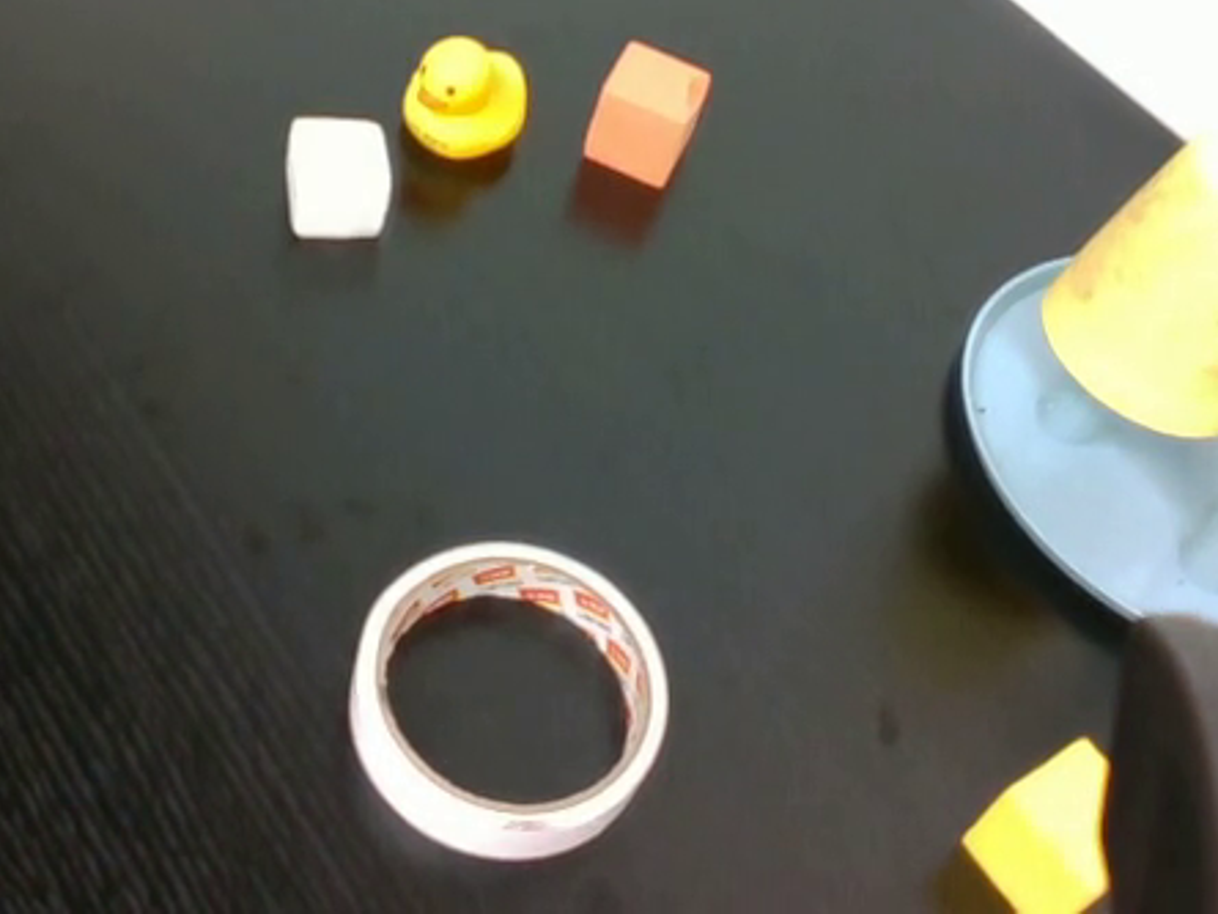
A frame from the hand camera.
More than 0.02 m wide: is that true of the duck?
Answer: Yes.
Could you tell me the width of the white block?
Answer: About 0.037 m.
Tell me the distance from the camera to the duck.
Answer: About 0.611 m.
From the camera, how far is the white block?
Answer: About 0.589 m.
